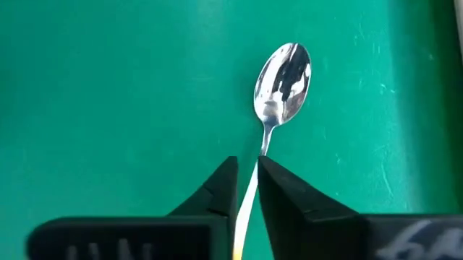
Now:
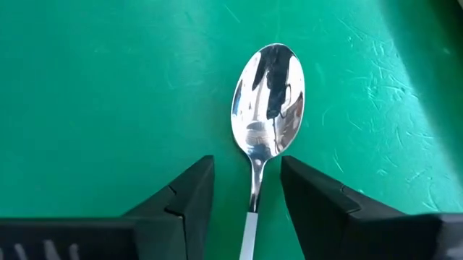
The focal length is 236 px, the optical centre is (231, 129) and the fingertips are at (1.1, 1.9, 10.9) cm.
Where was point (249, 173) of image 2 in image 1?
[262, 134]
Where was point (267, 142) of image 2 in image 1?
[277, 114]
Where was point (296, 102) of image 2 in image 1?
[300, 93]
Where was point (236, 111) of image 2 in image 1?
[258, 94]
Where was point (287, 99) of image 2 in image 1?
[294, 90]
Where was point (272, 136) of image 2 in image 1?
[281, 111]
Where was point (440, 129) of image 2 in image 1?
[406, 120]
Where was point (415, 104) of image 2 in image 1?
[393, 98]
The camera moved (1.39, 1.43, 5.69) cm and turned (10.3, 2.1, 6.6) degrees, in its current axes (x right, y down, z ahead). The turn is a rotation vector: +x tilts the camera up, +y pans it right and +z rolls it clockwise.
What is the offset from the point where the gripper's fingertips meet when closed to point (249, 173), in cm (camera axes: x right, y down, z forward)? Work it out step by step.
Same point in image 1: (262, 134)
Lens distortion: small
Without the rotation = (262, 134) rotated by (-10.3, -2.1, -6.6) degrees = (257, 174)
Shift in x = 257 - 249 = 8 px, too small to triangulate
Depth: about 11.2 cm
Right of the camera = (x - centre x) * depth / focal length = (249 - 231) * 11.2 / 236 = 0.9 cm
Down from the camera = (y - centre y) * depth / focal length = (173 - 129) * 11.2 / 236 = 2.1 cm
Offset = (right, down, depth) - fingertips = (0.9, 2.1, 11.2) - (1.1, 1.9, 10.9) = (-0.2, 0.2, 0.3) cm
Would closing now pinch that exact spot? yes
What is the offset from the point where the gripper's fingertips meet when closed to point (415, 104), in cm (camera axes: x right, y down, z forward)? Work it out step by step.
Same point in image 1: (393, 98)
Lens distortion: small
Without the rotation = (393, 98) rotated by (-10.3, -2.1, -6.6) degrees = (376, 124)
Shift in x = 376 - 415 = -39 px
Pixels from centre = 376 - 231 = 145 px
Depth = (focal length * move right - pixels from centre * move ahead) / shift = (236 * 1.39 - 145 * 5.69) / (-39) = (328.04 - 825.05) / (-39) = -497.01 / (-39) = 12.7 cm
Right of the camera: about 10.1 cm
Down from the camera: about -1.4 cm
Offset = (right, down, depth) - fingertips = (10.1, -1.4, 12.7) - (1.1, 1.9, 10.9) = (9.0, -3.3, 1.8) cm
Would closing now pinch that exact spot? no
